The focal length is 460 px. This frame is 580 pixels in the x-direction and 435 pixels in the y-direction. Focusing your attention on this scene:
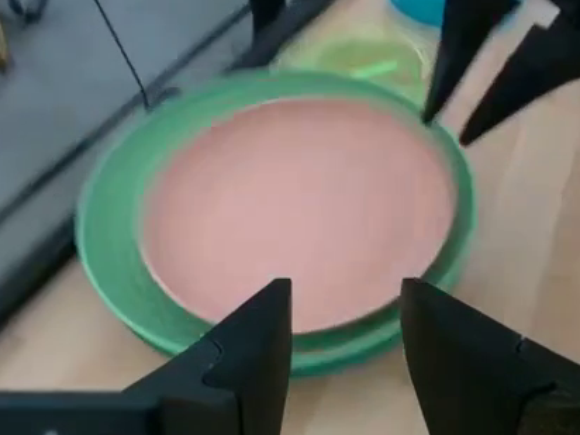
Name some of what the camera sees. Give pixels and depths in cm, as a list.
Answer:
- green plate [111, 237]: 27.8 cm

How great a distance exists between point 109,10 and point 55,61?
0.47 meters

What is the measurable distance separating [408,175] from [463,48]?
97 mm

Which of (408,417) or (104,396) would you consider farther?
(408,417)

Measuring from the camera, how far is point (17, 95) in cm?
203.4

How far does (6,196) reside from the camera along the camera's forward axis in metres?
1.63

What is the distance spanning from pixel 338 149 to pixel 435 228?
3.59 inches

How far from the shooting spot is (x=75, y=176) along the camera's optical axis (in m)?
1.67

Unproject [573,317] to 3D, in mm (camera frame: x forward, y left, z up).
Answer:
(277, -178, -63)

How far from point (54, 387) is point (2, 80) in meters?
2.29

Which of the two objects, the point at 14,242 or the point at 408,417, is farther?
the point at 14,242

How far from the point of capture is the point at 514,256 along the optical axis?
0.31 metres

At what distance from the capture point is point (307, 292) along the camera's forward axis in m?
0.26

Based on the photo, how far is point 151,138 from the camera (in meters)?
0.33

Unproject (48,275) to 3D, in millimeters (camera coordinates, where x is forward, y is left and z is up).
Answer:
(325, 170, -41)

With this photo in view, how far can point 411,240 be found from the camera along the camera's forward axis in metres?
0.27

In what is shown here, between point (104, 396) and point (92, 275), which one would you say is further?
point (92, 275)

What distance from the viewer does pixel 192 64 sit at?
6.789 ft
